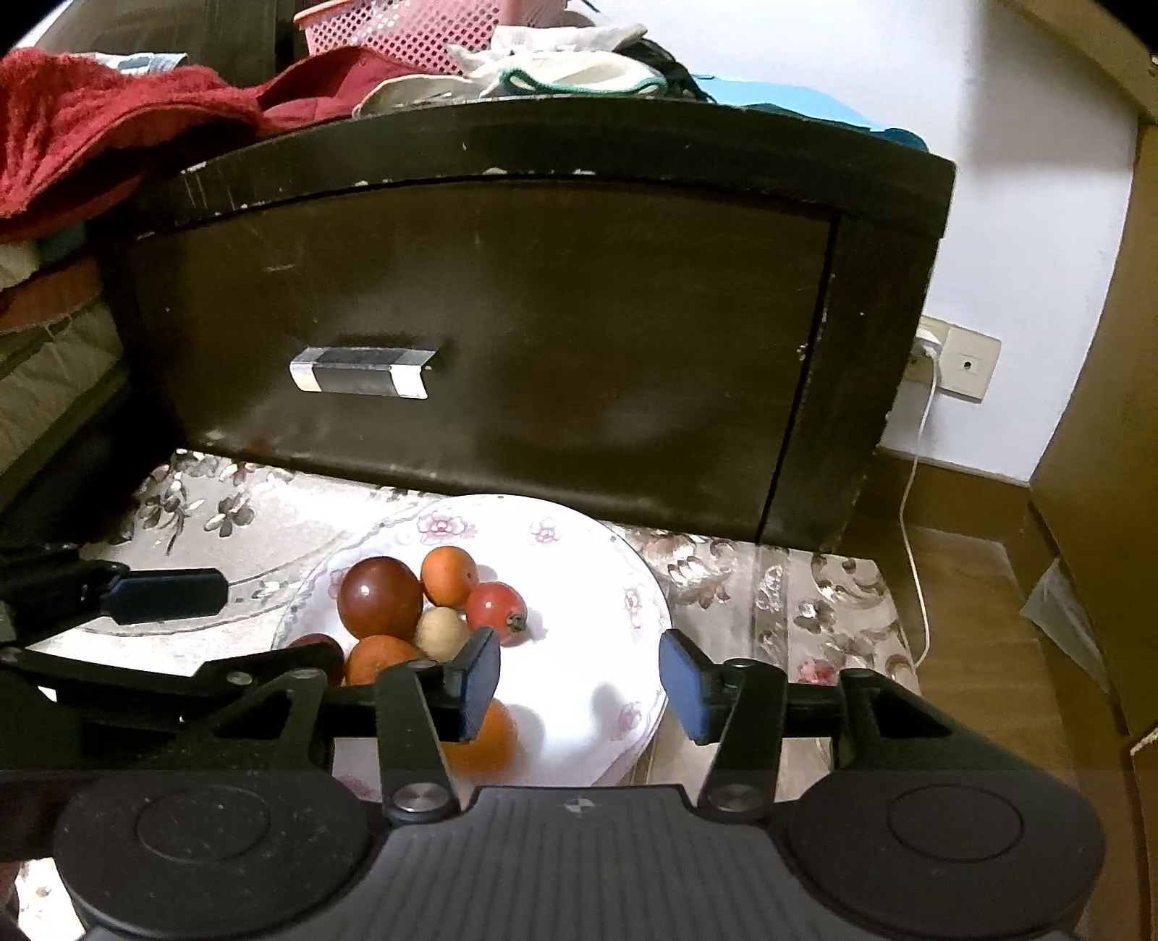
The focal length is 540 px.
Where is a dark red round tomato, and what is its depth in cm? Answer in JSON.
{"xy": [496, 606], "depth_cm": 23.3}
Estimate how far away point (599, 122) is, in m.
0.166
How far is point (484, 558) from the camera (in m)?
0.276
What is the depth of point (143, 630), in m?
0.242
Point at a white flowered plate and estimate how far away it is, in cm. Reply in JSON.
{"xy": [580, 688], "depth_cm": 22.4}
